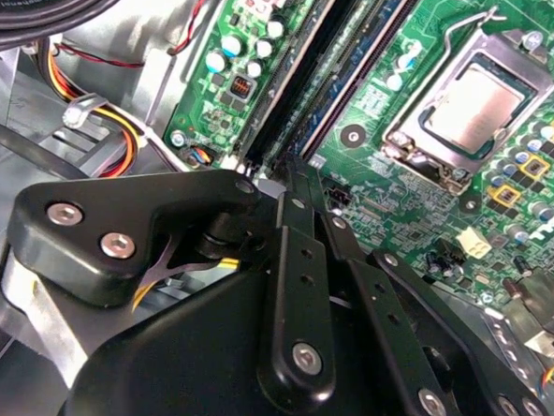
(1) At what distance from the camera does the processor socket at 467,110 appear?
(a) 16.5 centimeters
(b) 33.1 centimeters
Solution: (a)
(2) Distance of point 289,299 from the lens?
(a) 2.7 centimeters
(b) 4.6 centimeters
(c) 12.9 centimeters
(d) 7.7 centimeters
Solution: (d)
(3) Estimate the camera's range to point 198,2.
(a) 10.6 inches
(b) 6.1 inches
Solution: (b)
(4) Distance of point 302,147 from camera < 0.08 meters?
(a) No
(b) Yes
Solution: (a)
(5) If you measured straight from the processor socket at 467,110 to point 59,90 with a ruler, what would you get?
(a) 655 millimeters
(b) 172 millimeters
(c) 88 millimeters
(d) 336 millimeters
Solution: (b)
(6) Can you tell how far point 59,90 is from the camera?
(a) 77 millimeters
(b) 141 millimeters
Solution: (b)
